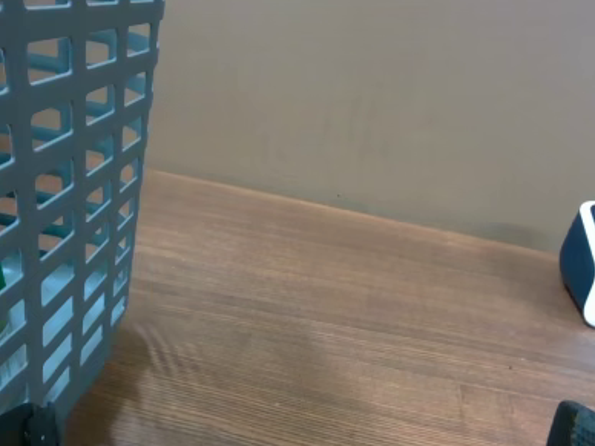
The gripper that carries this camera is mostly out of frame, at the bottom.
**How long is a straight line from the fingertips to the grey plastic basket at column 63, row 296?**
Around 0.163 m to the grey plastic basket.

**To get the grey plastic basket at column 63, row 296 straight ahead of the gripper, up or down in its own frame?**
Move down.

